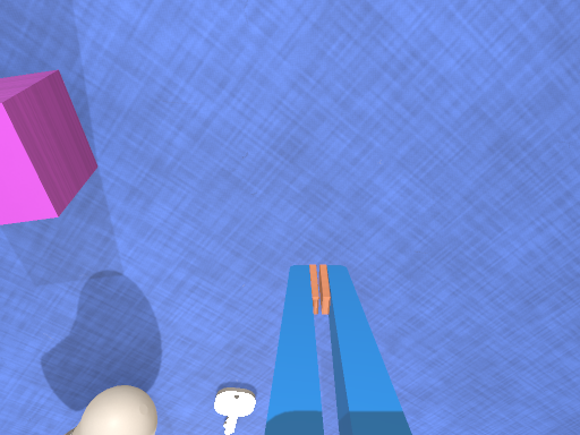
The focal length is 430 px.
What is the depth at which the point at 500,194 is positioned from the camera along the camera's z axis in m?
0.211

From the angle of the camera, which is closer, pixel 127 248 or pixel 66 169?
pixel 66 169

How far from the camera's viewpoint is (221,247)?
0.222m

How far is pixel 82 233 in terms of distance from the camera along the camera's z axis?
0.705ft

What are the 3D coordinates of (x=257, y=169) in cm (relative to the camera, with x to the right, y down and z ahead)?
(-1.5, -2.2, 19.9)

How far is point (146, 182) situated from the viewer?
20.1cm

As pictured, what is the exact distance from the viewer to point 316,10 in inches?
6.50

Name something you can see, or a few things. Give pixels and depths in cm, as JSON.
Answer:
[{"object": "key", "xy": [233, 404], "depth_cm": 28.6}, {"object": "block", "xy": [40, 148], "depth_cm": 15.4}]

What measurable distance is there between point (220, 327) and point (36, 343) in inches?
4.26

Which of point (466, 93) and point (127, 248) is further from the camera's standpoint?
point (127, 248)

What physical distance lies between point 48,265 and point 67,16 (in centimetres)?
12.5

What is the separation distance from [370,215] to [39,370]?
222mm

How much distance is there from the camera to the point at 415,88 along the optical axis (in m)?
0.182

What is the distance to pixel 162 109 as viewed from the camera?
0.183 meters

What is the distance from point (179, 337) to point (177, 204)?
0.091m

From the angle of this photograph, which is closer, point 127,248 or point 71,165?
point 71,165

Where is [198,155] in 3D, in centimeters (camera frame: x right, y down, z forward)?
(-4.1, -2.8, 19.5)

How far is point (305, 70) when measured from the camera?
177 millimetres
